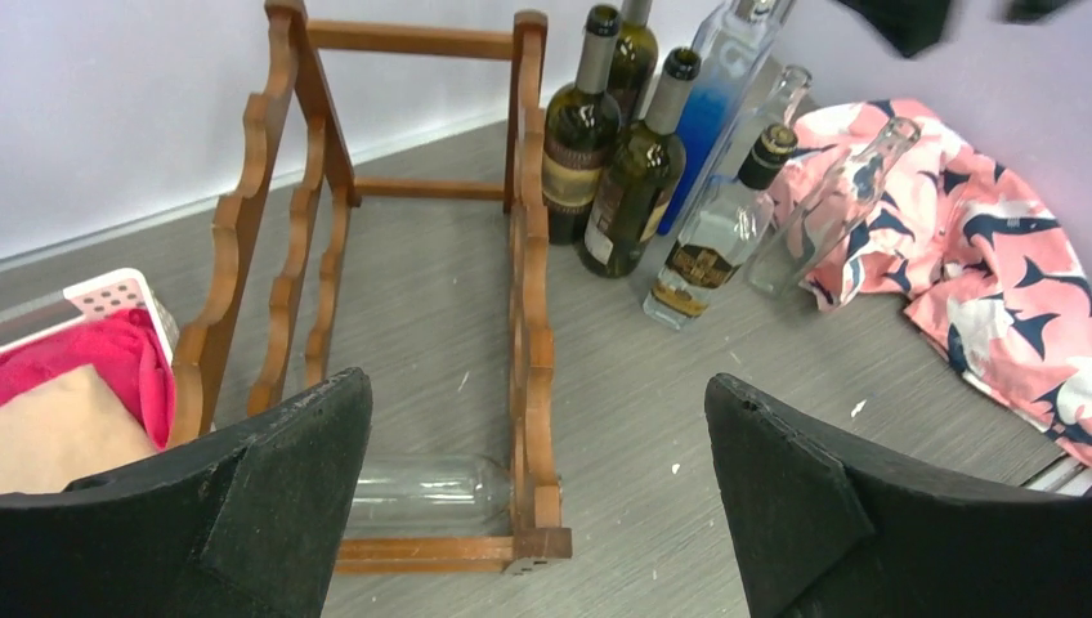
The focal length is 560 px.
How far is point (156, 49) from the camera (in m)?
0.521
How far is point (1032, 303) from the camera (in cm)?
62.2
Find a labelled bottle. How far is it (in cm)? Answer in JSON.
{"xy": [725, 222], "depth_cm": 49.0}
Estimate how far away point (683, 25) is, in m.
0.830
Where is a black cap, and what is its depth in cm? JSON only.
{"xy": [600, 25], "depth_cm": 44.8}
